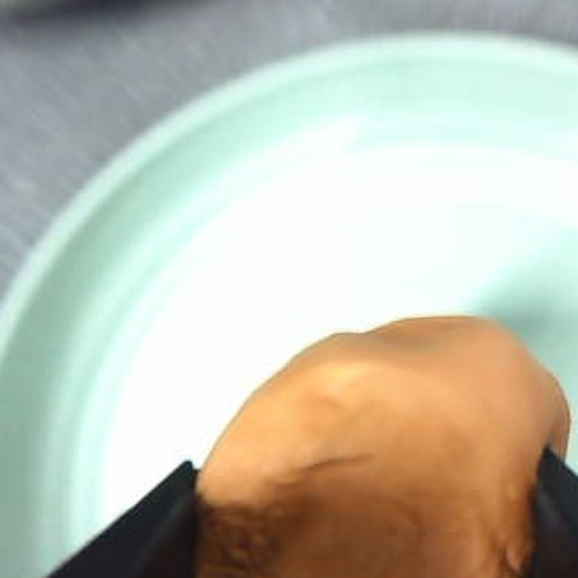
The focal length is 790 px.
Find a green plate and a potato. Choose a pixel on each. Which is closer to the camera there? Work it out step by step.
Green plate: pixel (543, 187), depth ≈ 17.9 cm
Potato: pixel (367, 485), depth ≈ 9.5 cm
Depths: 9.5 < 17.9
Answer: potato
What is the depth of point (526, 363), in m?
0.117
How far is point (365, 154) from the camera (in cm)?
18.6
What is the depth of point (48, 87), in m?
0.219
